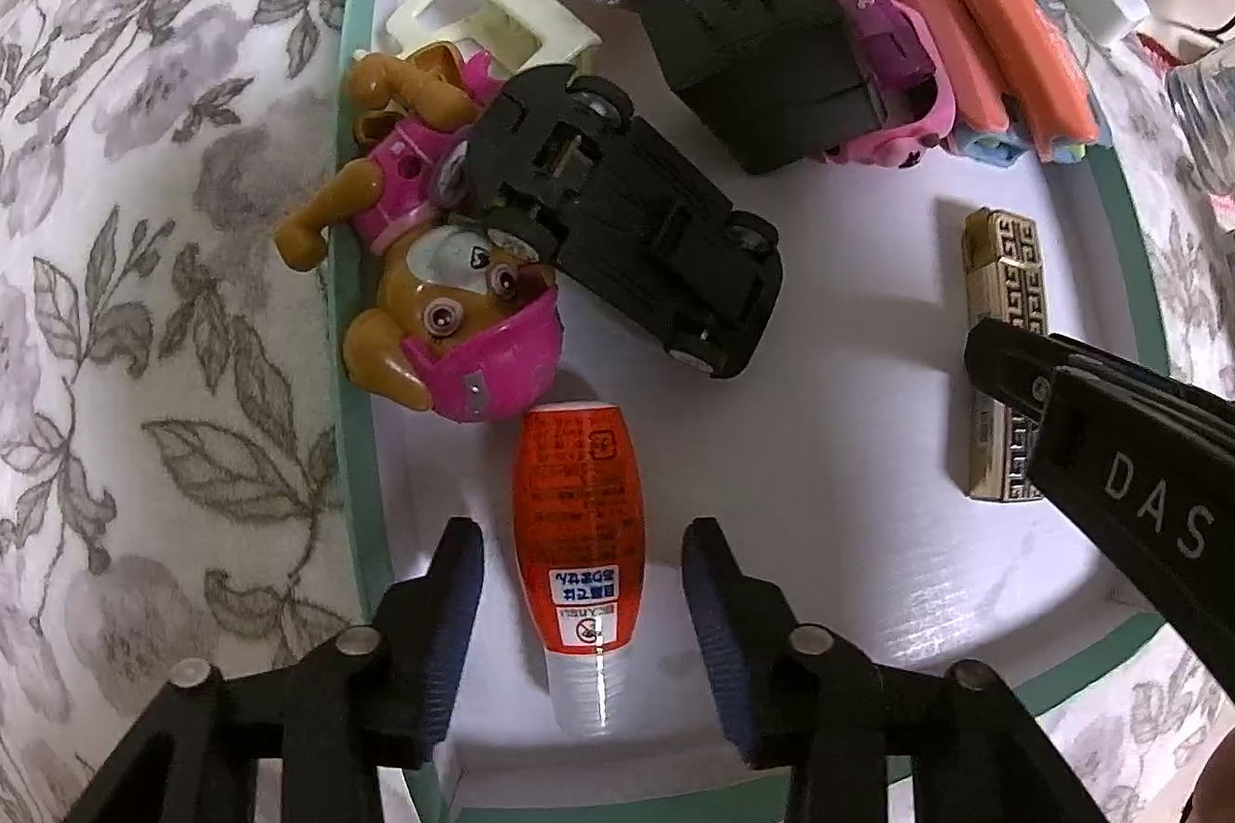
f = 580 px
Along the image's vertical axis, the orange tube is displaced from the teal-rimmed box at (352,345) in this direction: down.
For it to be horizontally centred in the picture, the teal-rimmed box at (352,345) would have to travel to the right.
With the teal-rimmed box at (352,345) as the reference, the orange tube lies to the right in the picture.
